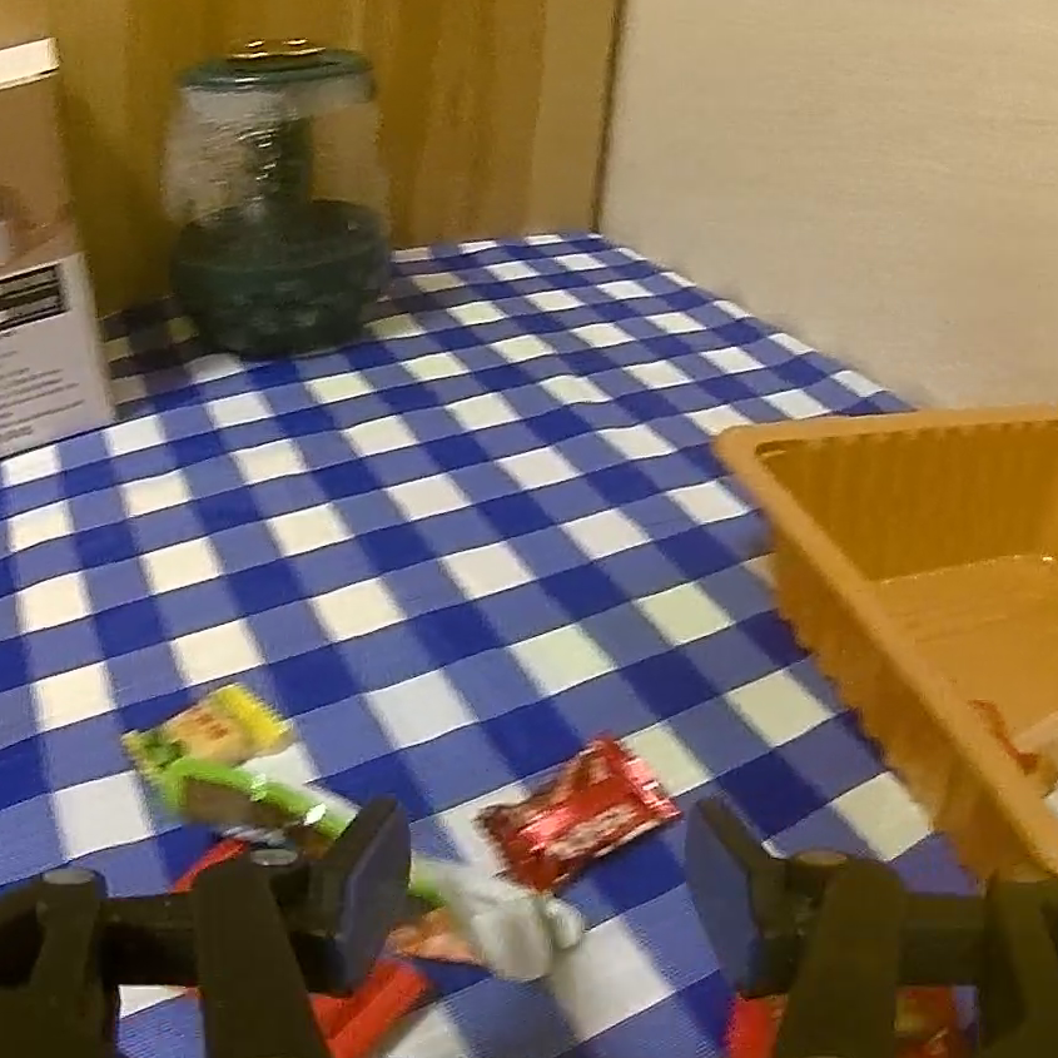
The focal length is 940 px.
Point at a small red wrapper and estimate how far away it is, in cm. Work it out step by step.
Pixel: (607, 800)
Endpoints: (555, 779), (602, 854)
Size in pixels = sqrt((602 - 555)^2 + (854 - 779)^2) = 89 px
Real size ≈ 2.6 cm
Depth = focal length * real size / size in pixels = 940 * 2.6 / 89 = 27.5 cm
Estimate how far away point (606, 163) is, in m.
0.670
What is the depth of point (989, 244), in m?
0.432
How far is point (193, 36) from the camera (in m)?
0.450
